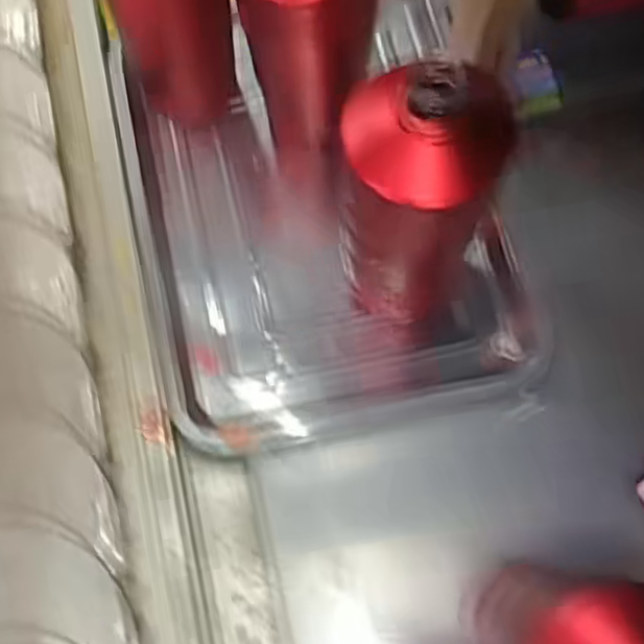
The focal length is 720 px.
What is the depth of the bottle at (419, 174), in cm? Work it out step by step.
Edge pixels: (422, 61), (422, 321)
Real size ~ 15.0 cm
Apparent size = 321 - 61 = 260 px
Depth = focal length * real size / apparent size = 720 * 15.0 / 260 = 41.5 cm
